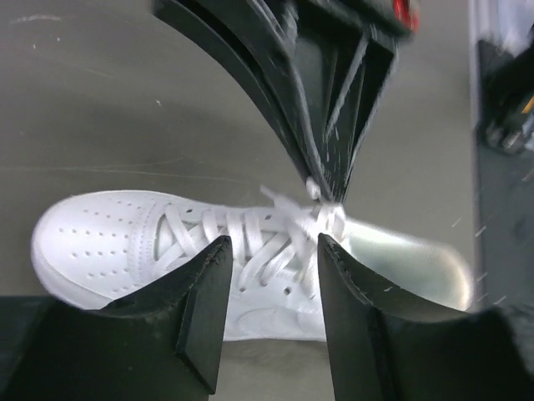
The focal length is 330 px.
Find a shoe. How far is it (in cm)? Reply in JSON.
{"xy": [103, 244], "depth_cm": 20.1}
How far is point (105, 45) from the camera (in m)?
0.310
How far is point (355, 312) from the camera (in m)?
0.078
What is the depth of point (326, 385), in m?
0.269
